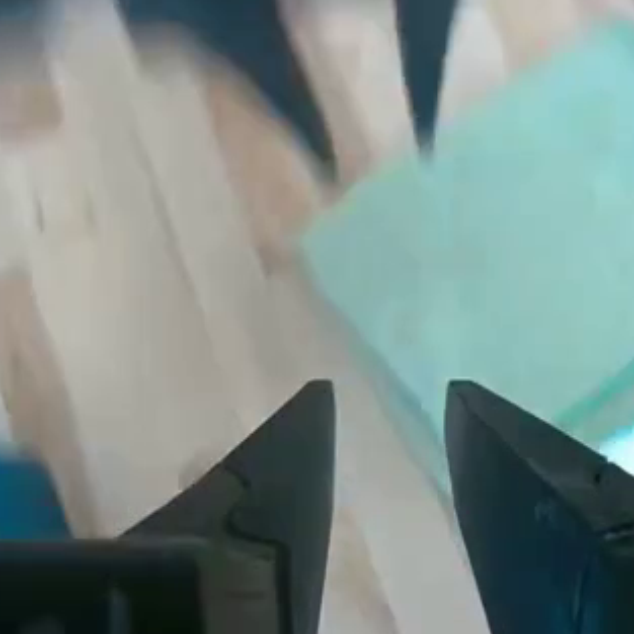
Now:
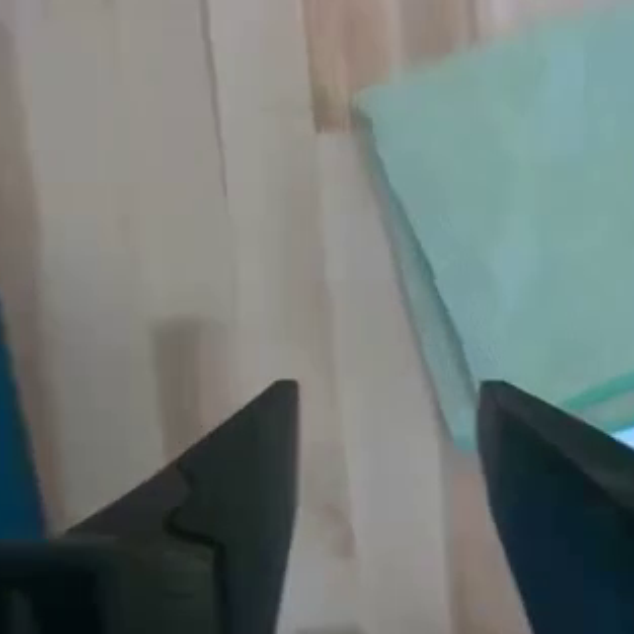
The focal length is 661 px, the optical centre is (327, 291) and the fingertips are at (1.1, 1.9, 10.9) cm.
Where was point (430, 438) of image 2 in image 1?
[428, 501]
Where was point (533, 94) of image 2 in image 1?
[430, 196]
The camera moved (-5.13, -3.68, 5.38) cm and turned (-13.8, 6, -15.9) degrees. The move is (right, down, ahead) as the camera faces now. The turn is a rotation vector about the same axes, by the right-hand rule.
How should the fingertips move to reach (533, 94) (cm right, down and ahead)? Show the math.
In image 1: (430, 196)
Lens distortion: small
Without the rotation = (430, 196) rotated by (13.8, -6, 15.9) degrees = (410, 53)
Disparity in x = 410 - 533 = -123 px
Pixels from centre = 410 - 327 = 83 px
Depth = (focal length * move right - pixels from centre * move ahead) / disparity = (661 * (-5.13) - 83 * 5.38) / (-123) = (-3390.93 - 446.54) / (-123) = -3837.47 / (-123) = 31.2 cm
Right of the camera = (x - centre x) * depth / focal length = (533 - 327) * 31.2 / 661 = 9.7 cm
Down from the camera = (y - centre y) * depth / focal length = (94 - 291) * 31.2 / 661 = -9.3 cm
Offset = (right, down, depth) - fingertips = (9.7, -9.3, 31.2) - (1.1, 1.9, 10.9) = (8.6, -11.2, 20.3) cm
Is that point where the fingertips would close? no
